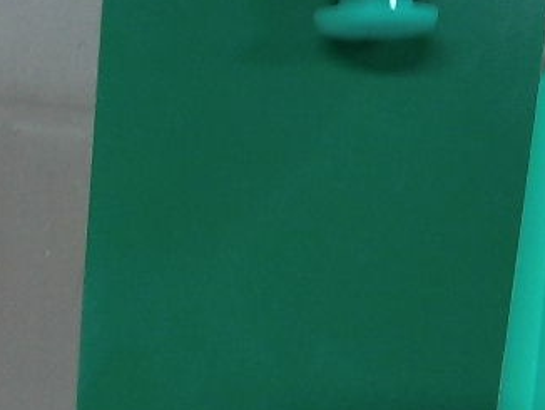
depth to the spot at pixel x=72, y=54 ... 12.7 inches
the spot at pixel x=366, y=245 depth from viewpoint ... 10.4 inches
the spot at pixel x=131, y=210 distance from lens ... 10.2 inches
